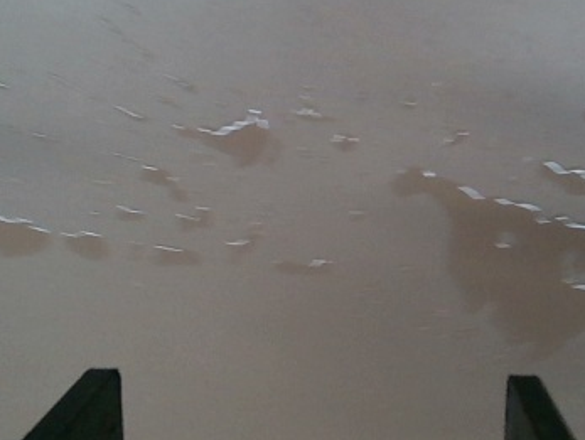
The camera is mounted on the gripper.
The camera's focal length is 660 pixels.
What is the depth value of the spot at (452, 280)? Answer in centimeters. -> It's 52.0 centimeters away.
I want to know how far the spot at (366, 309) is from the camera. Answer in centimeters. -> The camera is 53.1 centimeters from the spot at (366, 309).
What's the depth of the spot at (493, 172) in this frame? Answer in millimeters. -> Roughly 490 millimeters.
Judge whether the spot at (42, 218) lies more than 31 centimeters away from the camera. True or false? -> True
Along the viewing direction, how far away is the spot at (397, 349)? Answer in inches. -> Somewhere near 21.3 inches.
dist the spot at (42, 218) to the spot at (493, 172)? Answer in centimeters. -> I get 34.7 centimeters.
